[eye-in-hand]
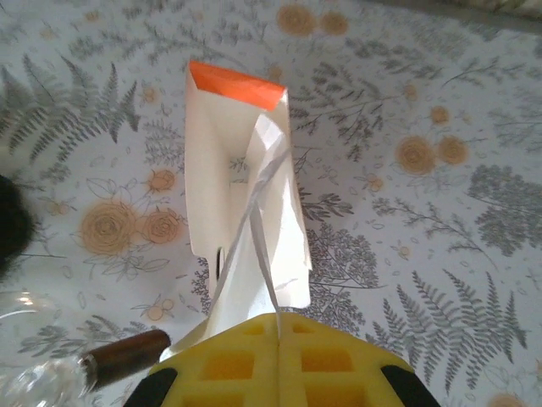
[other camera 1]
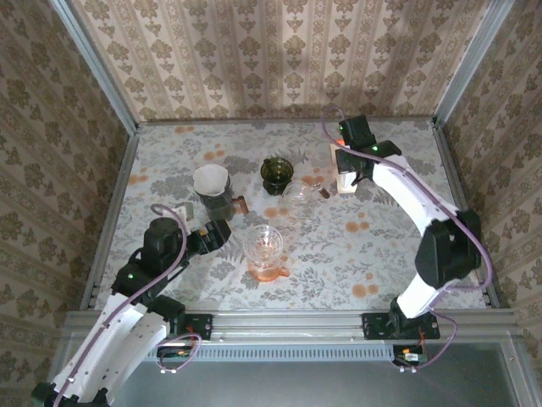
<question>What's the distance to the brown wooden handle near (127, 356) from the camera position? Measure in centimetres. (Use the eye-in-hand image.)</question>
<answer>18.7 centimeters</answer>
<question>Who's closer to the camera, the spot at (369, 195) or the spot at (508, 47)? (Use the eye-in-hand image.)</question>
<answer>the spot at (369, 195)</answer>
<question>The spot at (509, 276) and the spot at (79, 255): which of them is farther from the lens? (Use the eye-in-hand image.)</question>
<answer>the spot at (509, 276)</answer>
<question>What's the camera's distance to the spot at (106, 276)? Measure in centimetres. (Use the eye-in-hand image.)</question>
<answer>25.6 centimeters</answer>
